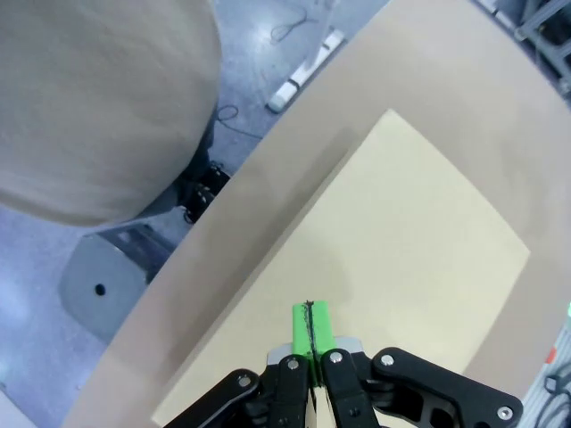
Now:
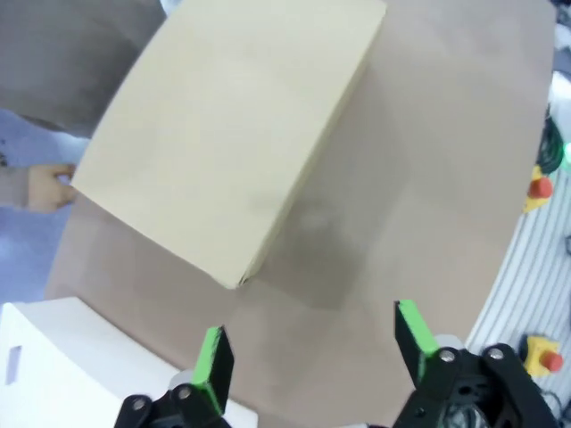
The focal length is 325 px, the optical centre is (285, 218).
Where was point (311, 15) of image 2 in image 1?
[472, 262]
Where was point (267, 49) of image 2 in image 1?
[424, 306]
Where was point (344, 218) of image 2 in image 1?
hidden
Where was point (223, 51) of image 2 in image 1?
[378, 299]
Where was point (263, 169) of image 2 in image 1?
out of view
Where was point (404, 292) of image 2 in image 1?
out of view
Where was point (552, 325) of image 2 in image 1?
out of view
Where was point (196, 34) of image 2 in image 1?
[347, 262]
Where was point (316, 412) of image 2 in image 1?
out of view
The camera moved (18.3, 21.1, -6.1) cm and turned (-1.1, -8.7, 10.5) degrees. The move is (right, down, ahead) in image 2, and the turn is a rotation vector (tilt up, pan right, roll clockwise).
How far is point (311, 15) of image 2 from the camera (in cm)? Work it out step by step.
In image 1: (472, 262)
Lens distortion: too large to triangulate
Depth ≈ 29.1 cm
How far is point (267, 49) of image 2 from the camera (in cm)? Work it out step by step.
In image 1: (424, 306)
Lens distortion: too large to triangulate
Depth ≈ 29.2 cm
